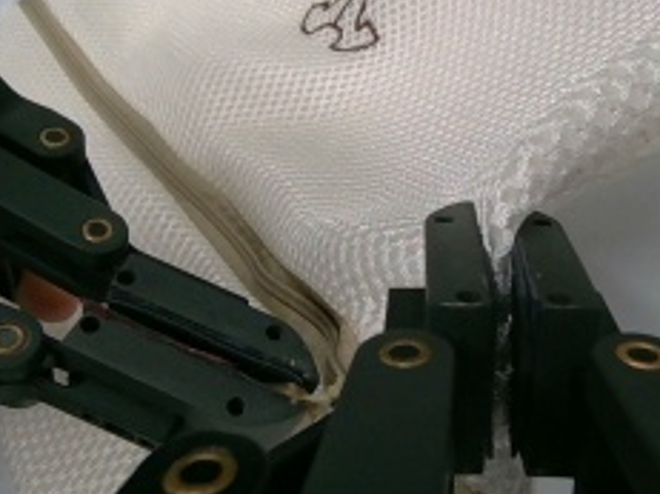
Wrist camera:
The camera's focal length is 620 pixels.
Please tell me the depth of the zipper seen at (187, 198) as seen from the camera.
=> 21.9 cm or so.
